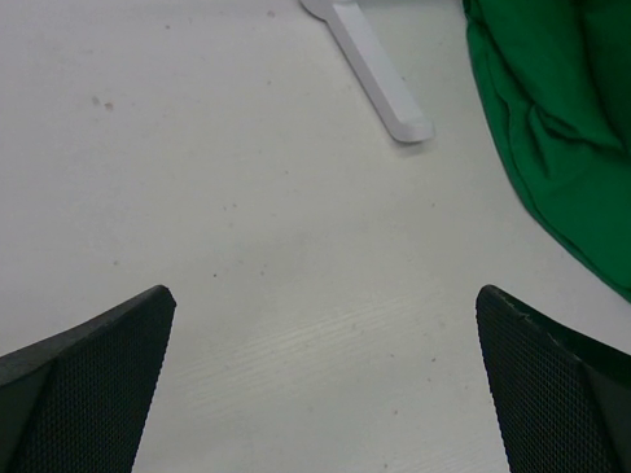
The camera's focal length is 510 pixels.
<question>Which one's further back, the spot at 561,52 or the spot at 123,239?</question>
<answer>the spot at 561,52</answer>
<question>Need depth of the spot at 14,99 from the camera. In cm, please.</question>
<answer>around 39.3 cm</answer>
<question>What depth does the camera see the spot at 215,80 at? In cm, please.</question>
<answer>around 44.0 cm</answer>
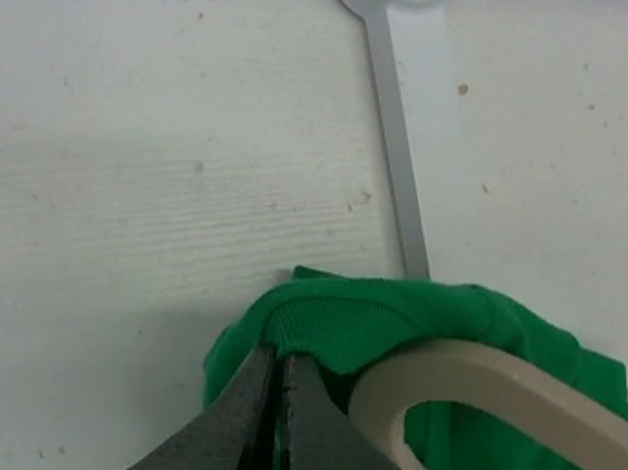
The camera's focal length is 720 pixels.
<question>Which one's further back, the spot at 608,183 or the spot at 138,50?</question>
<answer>the spot at 608,183</answer>
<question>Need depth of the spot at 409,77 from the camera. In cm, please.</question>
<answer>around 30.6 cm</answer>
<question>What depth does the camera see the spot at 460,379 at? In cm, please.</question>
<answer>around 18.3 cm</answer>
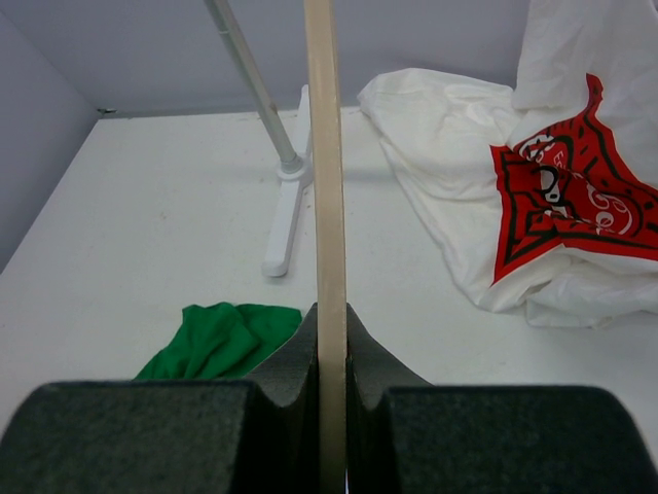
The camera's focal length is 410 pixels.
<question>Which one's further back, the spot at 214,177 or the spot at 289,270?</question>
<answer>the spot at 214,177</answer>
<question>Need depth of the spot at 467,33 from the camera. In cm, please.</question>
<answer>around 58.2 cm</answer>
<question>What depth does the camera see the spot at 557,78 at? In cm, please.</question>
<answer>around 47.4 cm</answer>
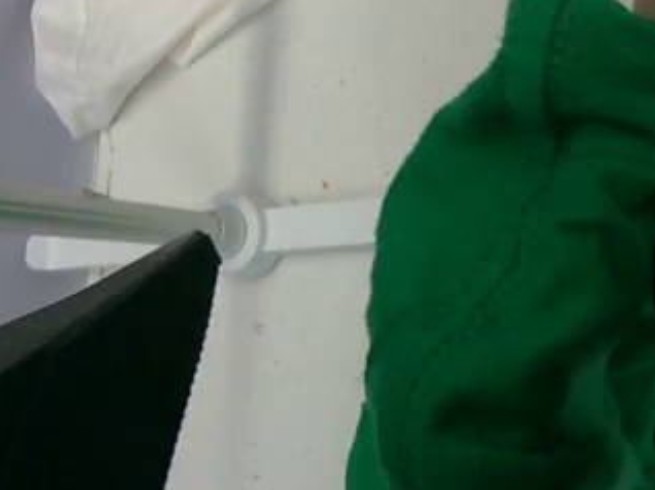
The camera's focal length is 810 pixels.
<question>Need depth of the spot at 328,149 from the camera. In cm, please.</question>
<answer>around 55.2 cm</answer>
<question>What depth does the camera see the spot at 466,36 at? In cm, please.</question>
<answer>around 50.0 cm</answer>
